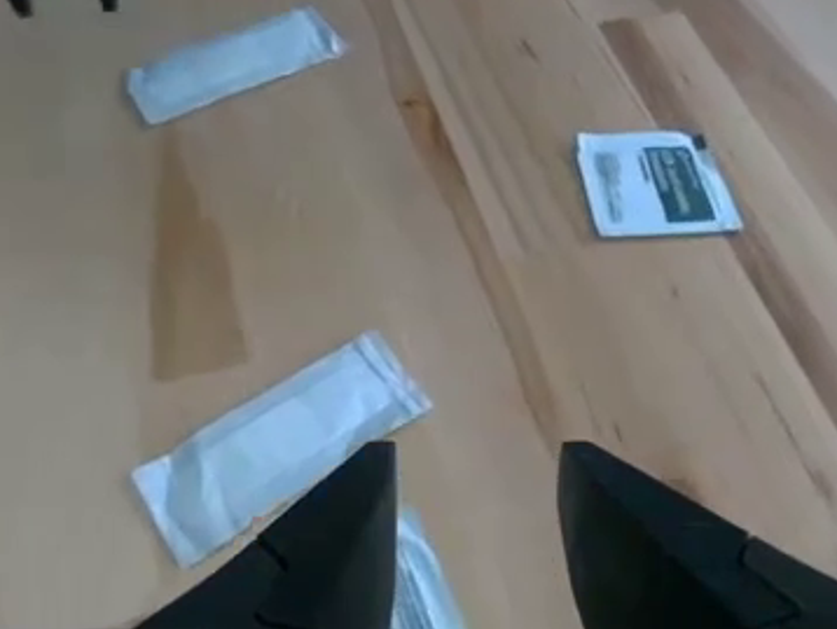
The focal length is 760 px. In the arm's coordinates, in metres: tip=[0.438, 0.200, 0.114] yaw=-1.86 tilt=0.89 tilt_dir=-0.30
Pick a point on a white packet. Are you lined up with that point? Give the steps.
White packet: pixel (253, 459)
Where the gripper would land if lowered straight down: (452, 620)
Gap right in the picture ≈ -0.059 m
Gap up in the picture ≈ 0.045 m
Picture right, in the arm's axes = (cos(yaw), sin(yaw)) = (cos(-1.86), sin(-1.86)) = (-0.285, -0.958)
Picture up, in the arm's axes = (-sin(yaw), cos(yaw)) = (0.958, -0.285)
Move = gap right × picture right + gap up × picture up = -0.059 × (-0.285, -0.958) + 0.045 × (0.958, -0.285) = (0.060, 0.044) m
Goal = tip + move = (0.438, 0.200) + (0.060, 0.044) = (0.498, 0.244) m
Distance to move = √(0.060² + 0.044²) = 0.074 m
Lined up (within 0.02 m)? 0.074 ≥ 0.02, so no
